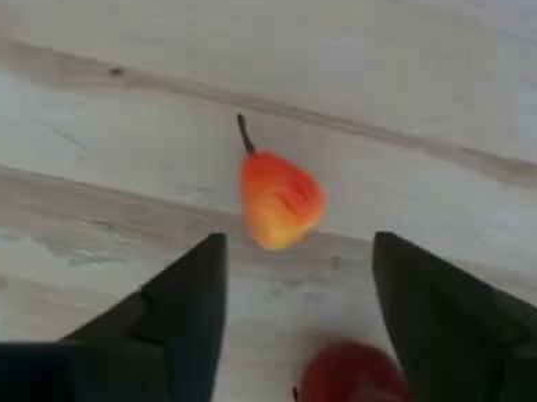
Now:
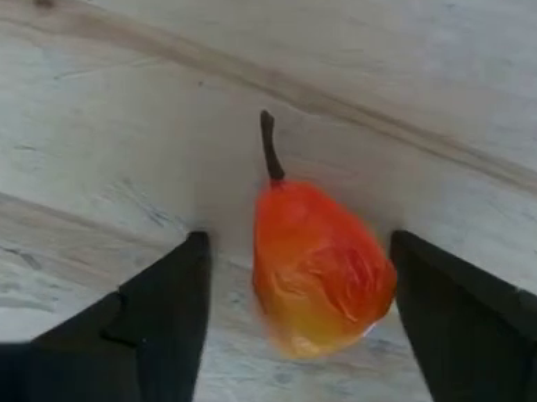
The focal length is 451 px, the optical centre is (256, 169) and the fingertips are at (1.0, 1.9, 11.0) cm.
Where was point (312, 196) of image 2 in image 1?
[271, 156]
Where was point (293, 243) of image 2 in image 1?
[263, 182]
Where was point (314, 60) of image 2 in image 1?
[263, 85]
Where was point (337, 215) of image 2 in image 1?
[287, 165]
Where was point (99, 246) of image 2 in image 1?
[152, 213]
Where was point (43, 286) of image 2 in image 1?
[119, 245]
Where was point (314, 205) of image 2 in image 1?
[273, 161]
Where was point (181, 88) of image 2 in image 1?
[191, 109]
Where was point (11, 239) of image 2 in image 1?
[99, 214]
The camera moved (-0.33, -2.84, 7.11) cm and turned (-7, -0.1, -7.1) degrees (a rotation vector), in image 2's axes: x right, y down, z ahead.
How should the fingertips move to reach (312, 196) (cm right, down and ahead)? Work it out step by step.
Same point in image 1: (271, 156)
Lens distortion: small
Without the rotation = (271, 156) rotated by (7, 0.1, 7.1) degrees = (277, 103)
Disparity in y = 103 - 196 = -93 px
Pixels from centre = 103 - 169 = -66 px
Depth = (focal length × move down - pixels from centre × move ahead) / disparity = (451 × (-2.84) - (-66) × 7.11) / (-93) = (-1280.84 - (-469.26)) / (-93) = -811.58 / (-93) = 8.7 cm
Right of the camera = (x - centre x) × depth / focal length = (312 - 256) × 8.7 / 451 = 1.1 cm
Down from the camera = (y - centre y) × depth / focal length = (196 - 169) × 8.7 / 451 = 0.5 cm
From the fingertips = (right, down, depth) - fingertips = (1.1, 0.5, 8.7) - (1.0, 1.9, 11.0) = (0.1, -1.4, -2.3) cm
Between the fingers? no
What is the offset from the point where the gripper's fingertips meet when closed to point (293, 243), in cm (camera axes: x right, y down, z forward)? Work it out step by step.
Same point in image 1: (263, 182)
Lens distortion: small
Without the rotation = (263, 182) rotated by (7, 0.1, 7.1) degrees = (266, 128)
Disparity in y = 128 - 243 = -115 px
Pixels from centre = 128 - 169 = -41 px
Depth = (focal length × move down - pixels from centre × move ahead) / disparity = (451 × (-2.84) - (-41) × 7.11) / (-115) = (-1280.84 - (-291.51)) / (-115) = -989.33 / (-115) = 8.6 cm
Right of the camera = (x - centre x) × depth / focal length = (293 - 256) × 8.6 / 451 = 0.7 cm
Down from the camera = (y - centre y) × depth / focal length = (243 - 169) × 8.6 / 451 = 1.4 cm
From the fingertips = (right, down, depth) - fingertips = (0.7, 1.4, 8.6) - (1.0, 1.9, 11.0) = (-0.3, -0.5, -2.4) cm
Between the fingers? maybe
